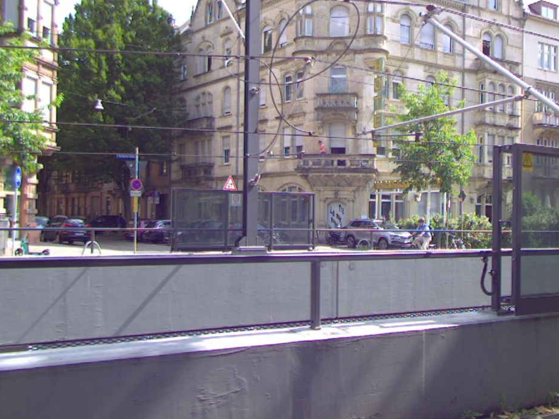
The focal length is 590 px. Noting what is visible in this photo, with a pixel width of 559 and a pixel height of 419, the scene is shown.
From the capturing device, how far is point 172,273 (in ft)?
36.7

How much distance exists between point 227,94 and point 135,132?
7063 mm

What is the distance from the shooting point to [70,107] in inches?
1766

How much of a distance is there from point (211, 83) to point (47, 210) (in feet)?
124

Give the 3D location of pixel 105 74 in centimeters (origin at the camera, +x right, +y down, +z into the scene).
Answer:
(-1195, -894, 4172)

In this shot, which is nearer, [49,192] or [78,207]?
[78,207]

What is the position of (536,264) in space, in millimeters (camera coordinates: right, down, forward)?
(6972, 1436, 15618)

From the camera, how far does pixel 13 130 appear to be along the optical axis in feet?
59.3

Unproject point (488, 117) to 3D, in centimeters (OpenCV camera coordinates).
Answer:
(1420, -601, 3938)

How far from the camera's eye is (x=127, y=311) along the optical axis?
35.4ft

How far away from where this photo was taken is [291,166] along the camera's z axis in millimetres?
37528

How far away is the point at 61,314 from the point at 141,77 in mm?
33965

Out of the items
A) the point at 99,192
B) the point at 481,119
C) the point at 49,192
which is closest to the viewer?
the point at 481,119

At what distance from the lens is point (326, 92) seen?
35449 millimetres

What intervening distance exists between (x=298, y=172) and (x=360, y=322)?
77.8 ft

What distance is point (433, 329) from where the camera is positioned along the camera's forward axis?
1410 centimetres

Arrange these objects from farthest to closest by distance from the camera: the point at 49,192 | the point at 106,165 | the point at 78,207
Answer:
1. the point at 49,192
2. the point at 78,207
3. the point at 106,165

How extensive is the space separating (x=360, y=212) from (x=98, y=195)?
114ft

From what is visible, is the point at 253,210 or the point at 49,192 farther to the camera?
the point at 49,192

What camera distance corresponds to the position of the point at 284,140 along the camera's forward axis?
38.5 m

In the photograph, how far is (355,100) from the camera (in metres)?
35.8

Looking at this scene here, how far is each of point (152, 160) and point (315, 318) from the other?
139 ft

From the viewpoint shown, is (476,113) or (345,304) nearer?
(345,304)
